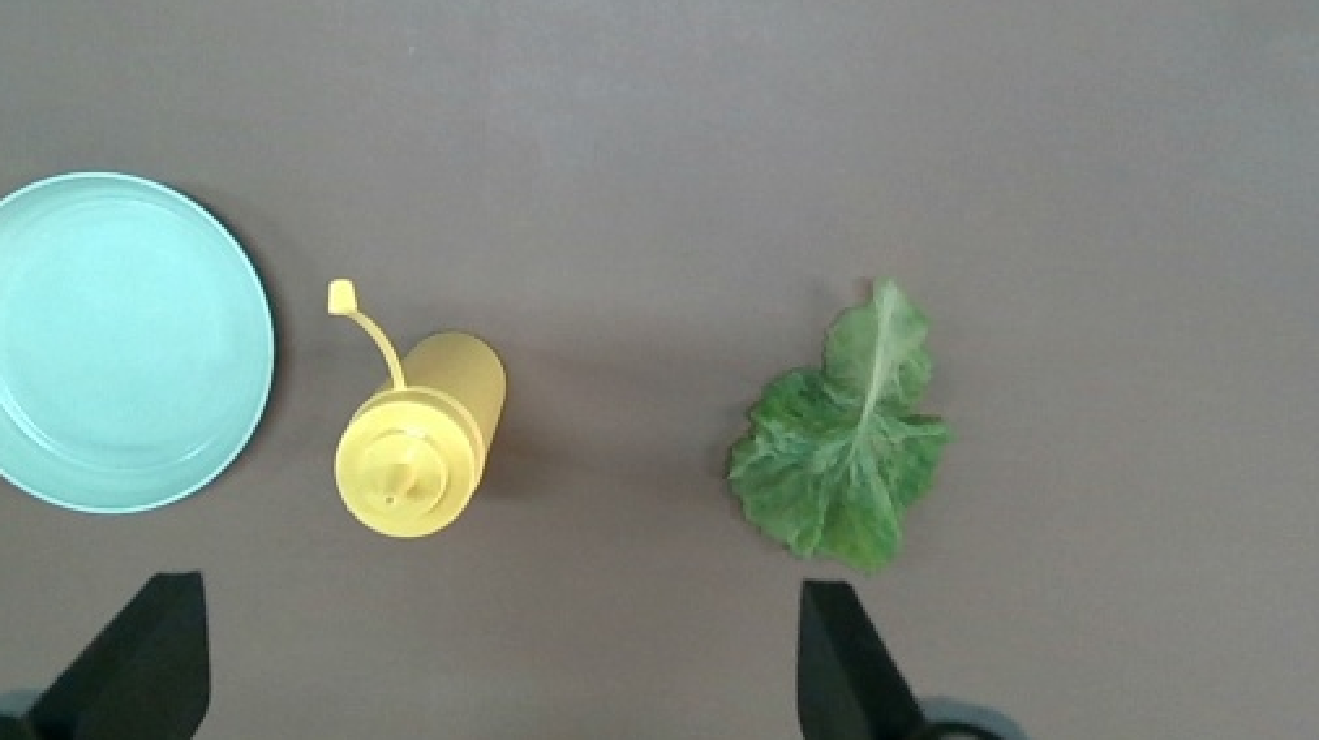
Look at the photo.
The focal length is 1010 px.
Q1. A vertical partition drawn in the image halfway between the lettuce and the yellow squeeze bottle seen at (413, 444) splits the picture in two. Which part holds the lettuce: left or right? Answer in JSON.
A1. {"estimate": "right"}

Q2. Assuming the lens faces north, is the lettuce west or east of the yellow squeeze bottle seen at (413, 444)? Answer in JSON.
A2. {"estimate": "east"}

